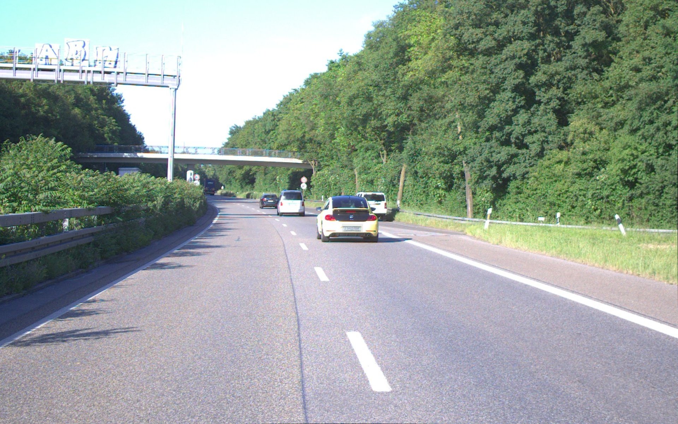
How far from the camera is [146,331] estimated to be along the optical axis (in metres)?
13.2

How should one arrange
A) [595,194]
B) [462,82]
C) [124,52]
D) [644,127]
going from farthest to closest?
[124,52]
[462,82]
[595,194]
[644,127]

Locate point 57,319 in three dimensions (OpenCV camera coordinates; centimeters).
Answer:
(-331, 132, 1431)

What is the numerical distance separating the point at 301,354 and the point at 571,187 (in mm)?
46741

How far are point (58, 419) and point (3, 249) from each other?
9.18m

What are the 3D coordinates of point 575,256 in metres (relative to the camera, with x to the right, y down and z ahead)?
(5.85, 1.18, 29.68)

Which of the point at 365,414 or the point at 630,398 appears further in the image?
the point at 630,398

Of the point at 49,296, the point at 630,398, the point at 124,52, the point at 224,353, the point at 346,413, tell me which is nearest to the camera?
the point at 346,413

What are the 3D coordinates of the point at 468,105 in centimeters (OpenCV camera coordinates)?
(667, -513, 6124)

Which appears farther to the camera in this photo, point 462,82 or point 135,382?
point 462,82

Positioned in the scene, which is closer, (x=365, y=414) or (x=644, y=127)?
(x=365, y=414)

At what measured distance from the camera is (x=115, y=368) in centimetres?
1052

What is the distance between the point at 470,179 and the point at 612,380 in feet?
204

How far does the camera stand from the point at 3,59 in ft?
228

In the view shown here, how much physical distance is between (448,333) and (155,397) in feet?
16.8

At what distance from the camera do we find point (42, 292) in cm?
1836

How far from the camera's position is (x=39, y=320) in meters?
14.3

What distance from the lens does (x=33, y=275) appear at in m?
17.9

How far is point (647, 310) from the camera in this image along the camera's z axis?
53.9 ft

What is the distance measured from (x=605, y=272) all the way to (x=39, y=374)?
16.4 m

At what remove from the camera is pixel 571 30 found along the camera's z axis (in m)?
60.9

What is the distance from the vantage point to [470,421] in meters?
8.26

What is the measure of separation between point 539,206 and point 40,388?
170 ft
